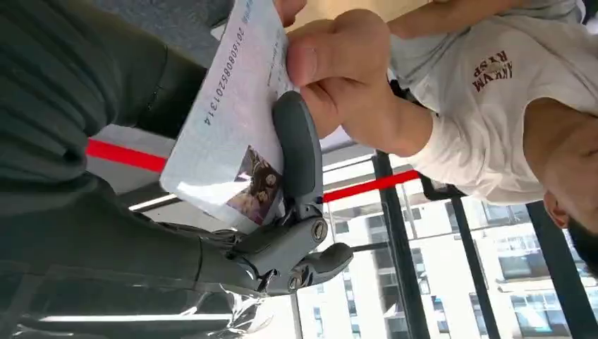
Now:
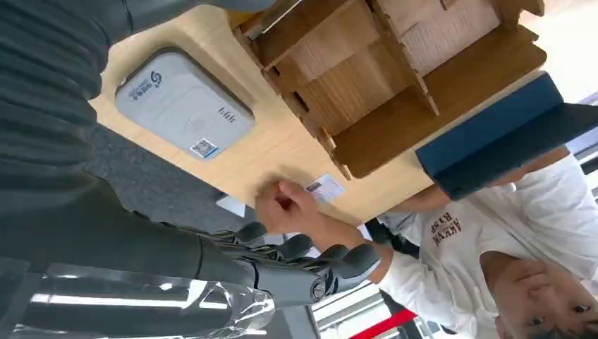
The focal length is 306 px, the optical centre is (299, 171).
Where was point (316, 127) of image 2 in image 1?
out of view
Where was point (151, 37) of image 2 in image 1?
out of view
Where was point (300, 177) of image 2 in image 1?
out of view
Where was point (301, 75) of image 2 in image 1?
out of view
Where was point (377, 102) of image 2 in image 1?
out of view
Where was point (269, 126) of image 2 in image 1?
out of view
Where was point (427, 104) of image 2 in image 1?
out of view
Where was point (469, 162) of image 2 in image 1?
out of view
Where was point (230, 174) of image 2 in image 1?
out of view
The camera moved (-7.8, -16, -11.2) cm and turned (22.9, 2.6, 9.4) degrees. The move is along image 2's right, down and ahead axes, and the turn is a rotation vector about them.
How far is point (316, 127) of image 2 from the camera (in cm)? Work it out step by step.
Same point in image 1: out of view, so can't triangulate
Depth by eye ≈ 31.4 cm
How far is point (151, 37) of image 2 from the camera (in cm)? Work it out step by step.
Same point in image 1: out of view, so can't triangulate
Depth by eye ≈ 27.4 cm
